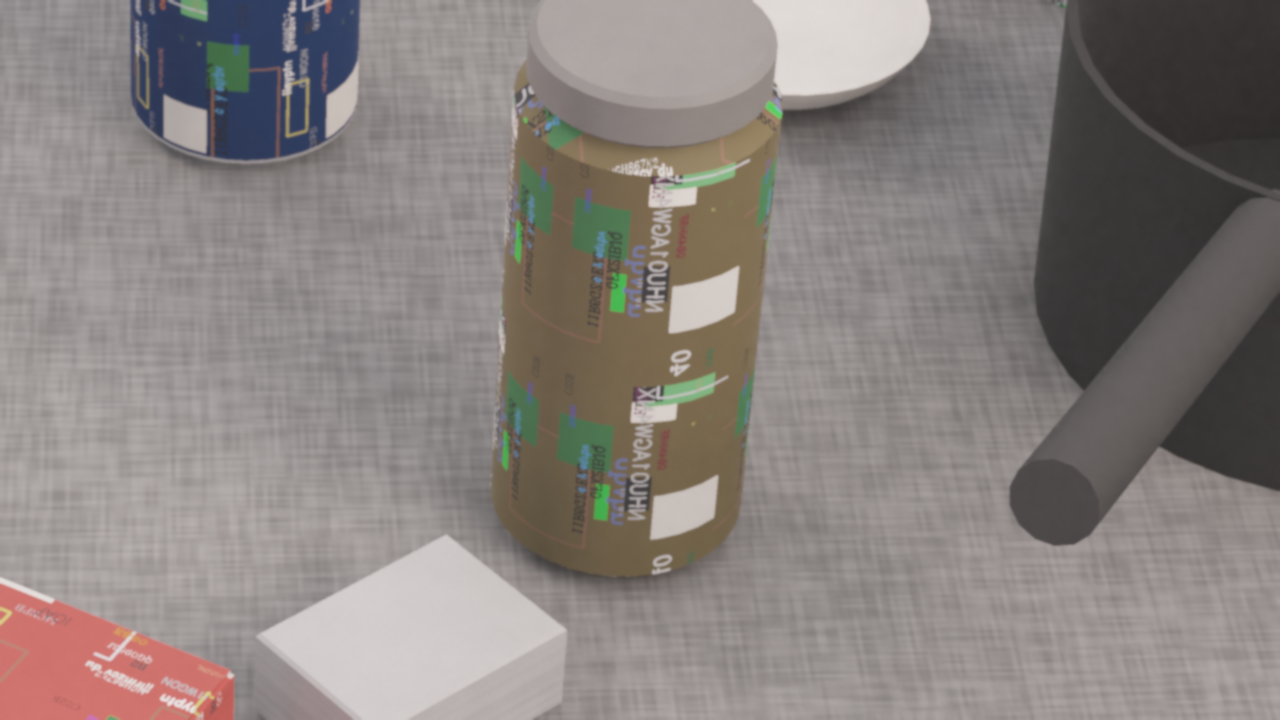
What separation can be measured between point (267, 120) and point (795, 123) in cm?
16.0

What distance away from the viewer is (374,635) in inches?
43.33

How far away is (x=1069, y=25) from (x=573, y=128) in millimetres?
186

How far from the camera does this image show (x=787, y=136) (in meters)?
1.322

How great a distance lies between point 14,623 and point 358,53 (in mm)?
276

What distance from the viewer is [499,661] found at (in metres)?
1.096

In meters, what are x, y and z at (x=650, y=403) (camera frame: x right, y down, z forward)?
(0.003, 0.011, 1.119)

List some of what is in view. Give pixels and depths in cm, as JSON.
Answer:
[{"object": "jar", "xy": [633, 279], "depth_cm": 109.5}]

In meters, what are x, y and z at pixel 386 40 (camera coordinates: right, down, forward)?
(-0.076, -0.096, 1.347)

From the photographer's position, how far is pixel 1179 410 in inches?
41.90

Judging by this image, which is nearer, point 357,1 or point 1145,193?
point 1145,193

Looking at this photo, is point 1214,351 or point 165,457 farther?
point 165,457

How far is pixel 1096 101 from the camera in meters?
1.188

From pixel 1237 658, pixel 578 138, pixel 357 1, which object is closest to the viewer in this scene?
pixel 578 138

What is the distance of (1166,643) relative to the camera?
3.797 ft

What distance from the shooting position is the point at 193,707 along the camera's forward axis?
1066mm

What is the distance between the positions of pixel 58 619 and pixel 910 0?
15.14 inches

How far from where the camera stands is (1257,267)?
1120 millimetres
